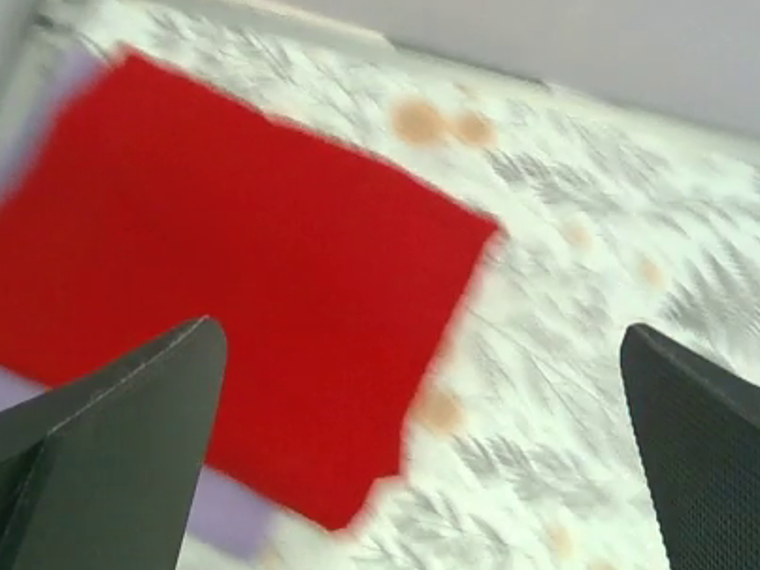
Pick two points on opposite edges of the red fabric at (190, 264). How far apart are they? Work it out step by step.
Physical size ≈ 26.2 cm
Endpoints: (20, 183), (421, 376)
Size in the image = sqrt((421 - 20)^2 + (376 - 183)^2) = 445 px
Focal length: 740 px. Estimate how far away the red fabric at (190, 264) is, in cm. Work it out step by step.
Distance = focal length * physical size / size in the image = 740 * 26.2 / 445 = 43.6 cm
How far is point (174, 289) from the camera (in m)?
0.427
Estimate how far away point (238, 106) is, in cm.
47.9
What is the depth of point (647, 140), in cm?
56.6
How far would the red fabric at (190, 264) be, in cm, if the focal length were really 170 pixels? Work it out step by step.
Distance = focal length * physical size / size in the image = 170 * 26.2 / 445 = 10.0 cm
